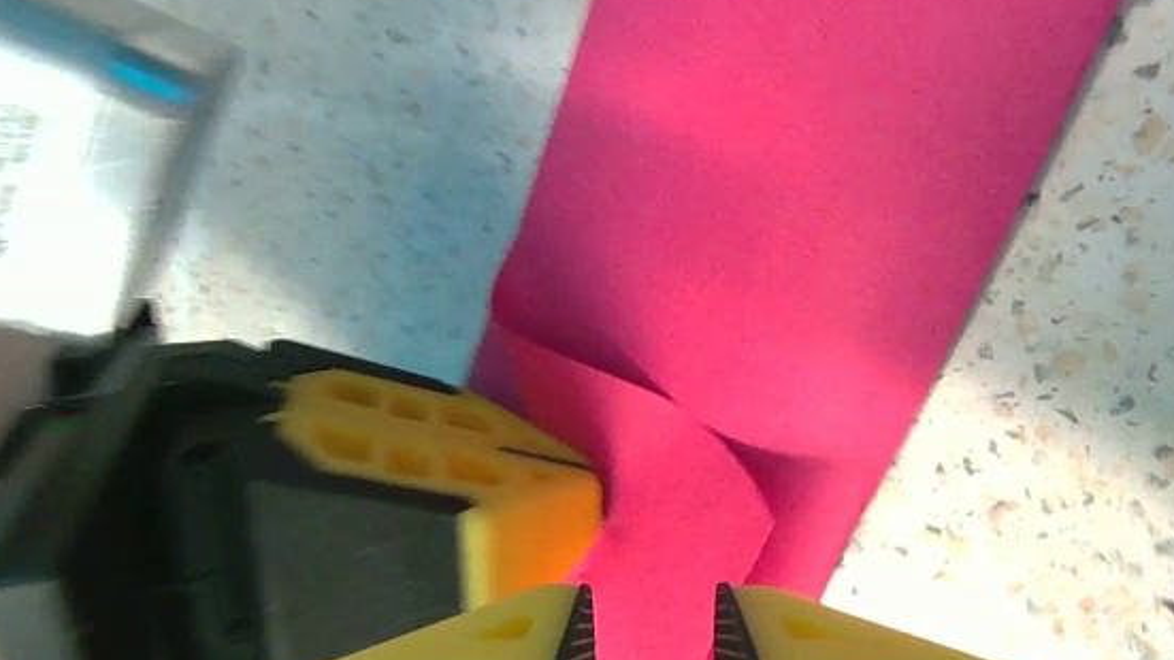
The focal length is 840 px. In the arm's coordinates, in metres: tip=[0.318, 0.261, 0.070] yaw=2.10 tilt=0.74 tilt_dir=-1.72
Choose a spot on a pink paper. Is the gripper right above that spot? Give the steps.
Pink paper: at (832, 64)
Spot straight below the gripper: (860, 512)
Gap right in the picture ≈ -0.004 m
Gap up in the picture ≈ 0.075 m
Picture right, in the arm's axes = (cos(yaw), sin(yaw)) = (cos(2.10), sin(2.10)) = (-0.505, 0.863)
Picture up, in the arm's axes = (-sin(yaw), cos(yaw)) = (-0.863, -0.505)
Move = gap right × picture right + gap up × picture up = -0.004 × (-0.505, 0.863) + 0.075 × (-0.863, -0.505) = (-0.063, -0.041) m
New position = tip + move = (0.318, 0.261) + (-0.063, -0.041) = (0.255, 0.220) m
Length of the move = √((-0.063)² + (-0.041)²) = 0.075 m
Lined up (within 0.02 m)? 0.075 ≥ 0.02, so no
